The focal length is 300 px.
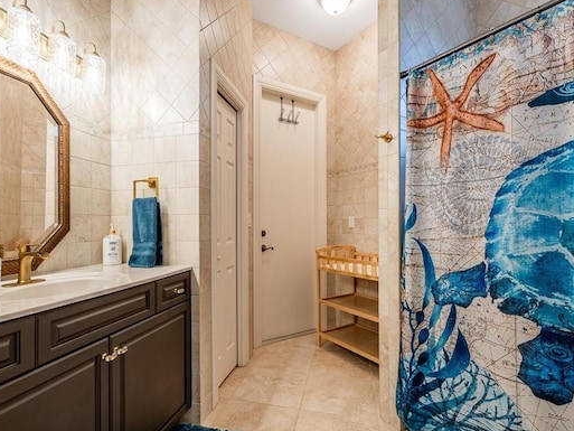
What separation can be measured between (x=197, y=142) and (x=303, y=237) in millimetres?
1640

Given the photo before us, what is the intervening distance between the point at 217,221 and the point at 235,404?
3.83ft

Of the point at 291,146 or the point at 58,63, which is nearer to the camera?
the point at 58,63

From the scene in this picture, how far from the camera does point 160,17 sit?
1.80 m

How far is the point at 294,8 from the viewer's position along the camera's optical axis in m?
2.62

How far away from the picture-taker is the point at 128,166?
6.09 ft

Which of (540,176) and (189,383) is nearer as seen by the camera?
(540,176)

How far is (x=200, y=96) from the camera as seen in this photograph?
68.2 inches

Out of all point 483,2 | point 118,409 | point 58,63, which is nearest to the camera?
point 118,409

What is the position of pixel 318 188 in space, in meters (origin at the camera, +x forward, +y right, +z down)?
(3.11, 0.30, -0.27)

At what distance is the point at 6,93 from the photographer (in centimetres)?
134

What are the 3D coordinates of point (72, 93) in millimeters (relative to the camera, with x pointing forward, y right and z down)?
(1655, -1206, -680)

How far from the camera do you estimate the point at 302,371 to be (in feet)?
7.67

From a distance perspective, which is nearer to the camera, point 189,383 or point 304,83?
point 189,383

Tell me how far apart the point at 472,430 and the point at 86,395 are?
1624 mm

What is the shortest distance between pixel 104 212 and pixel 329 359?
2.04 metres

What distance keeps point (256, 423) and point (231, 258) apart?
108 cm

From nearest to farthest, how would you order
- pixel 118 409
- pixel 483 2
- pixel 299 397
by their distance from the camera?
pixel 118 409 < pixel 299 397 < pixel 483 2

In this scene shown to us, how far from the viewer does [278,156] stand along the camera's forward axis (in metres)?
2.92

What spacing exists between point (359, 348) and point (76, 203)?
221 centimetres

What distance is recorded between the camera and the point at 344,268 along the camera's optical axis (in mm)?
2548

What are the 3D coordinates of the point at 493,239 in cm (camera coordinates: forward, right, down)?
(136, 88, 10)

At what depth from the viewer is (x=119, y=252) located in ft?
5.79
